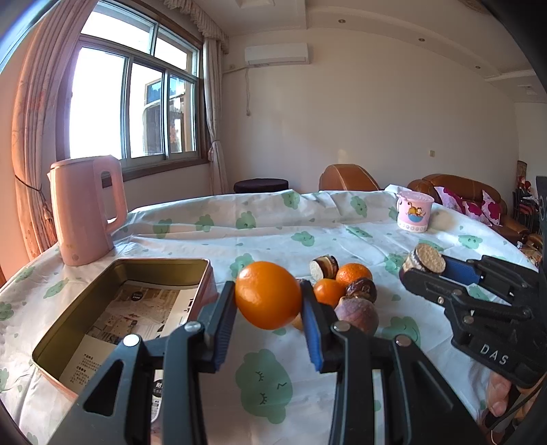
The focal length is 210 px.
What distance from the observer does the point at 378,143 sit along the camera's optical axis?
7.071ft

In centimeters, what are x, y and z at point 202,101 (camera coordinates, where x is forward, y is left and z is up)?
(199.1, 75.8, 153.5)

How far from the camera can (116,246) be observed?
38.1 centimetres

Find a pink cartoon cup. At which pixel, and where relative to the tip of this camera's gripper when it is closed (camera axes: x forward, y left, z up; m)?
(414, 211), offset (0.267, -0.341, 0.089)

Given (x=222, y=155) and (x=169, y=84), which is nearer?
(x=169, y=84)

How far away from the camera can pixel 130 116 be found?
115.3 centimetres

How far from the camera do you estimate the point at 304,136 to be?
2310 mm

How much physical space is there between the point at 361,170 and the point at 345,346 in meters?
1.621

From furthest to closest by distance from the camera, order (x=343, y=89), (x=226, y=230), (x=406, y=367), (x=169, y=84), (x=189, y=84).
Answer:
(x=343, y=89) → (x=189, y=84) → (x=169, y=84) → (x=226, y=230) → (x=406, y=367)

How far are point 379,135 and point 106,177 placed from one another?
278.5 centimetres

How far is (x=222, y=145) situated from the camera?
97.51 inches

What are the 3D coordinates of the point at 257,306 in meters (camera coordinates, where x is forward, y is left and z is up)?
(0.097, 0.005, -0.035)

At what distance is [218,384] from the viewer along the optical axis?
0.442 ft

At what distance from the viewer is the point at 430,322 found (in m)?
0.167

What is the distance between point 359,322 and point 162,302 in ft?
0.723

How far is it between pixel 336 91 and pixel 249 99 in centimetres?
109.5

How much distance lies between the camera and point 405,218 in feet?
1.394

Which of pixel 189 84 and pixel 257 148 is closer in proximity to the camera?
pixel 189 84

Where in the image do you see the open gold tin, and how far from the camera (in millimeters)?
(164, 262), 242 millimeters

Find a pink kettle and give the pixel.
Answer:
[83, 212]
